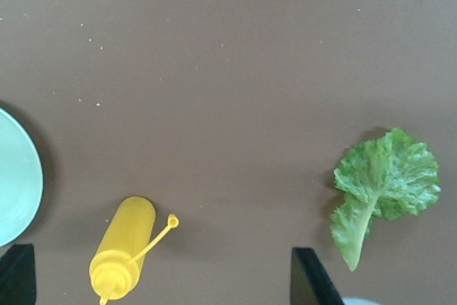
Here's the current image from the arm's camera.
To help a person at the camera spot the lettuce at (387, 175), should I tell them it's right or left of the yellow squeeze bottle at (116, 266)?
right
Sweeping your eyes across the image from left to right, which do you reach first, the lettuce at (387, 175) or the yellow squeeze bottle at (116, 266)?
the yellow squeeze bottle
